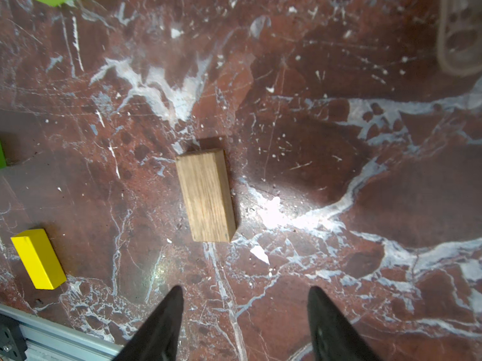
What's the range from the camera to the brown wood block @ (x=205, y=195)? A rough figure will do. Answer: Around 0.14 m.
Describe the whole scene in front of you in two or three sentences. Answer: I'm looking down at a reddish-brown, marble-patterned surface with pale veins, with a wooden block near the middle and a yellow block off to the left. Bits of green objects show at the left and top edges, and part of a clear item is at the top right. A metallic rail crosses the bottom left corner, and my two dark fingers reach in from the bottom.
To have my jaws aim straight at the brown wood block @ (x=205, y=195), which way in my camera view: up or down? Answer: Up, in the image.
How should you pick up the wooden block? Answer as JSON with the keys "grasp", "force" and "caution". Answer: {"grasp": "pinch across its narrow width, with one finger on each long side", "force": "moderate", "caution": "line the fingers up with its slight tilt before closing"}
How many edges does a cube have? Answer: Twelve edges
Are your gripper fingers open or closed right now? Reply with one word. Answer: Open
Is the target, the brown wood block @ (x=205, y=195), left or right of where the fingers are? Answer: That's left.
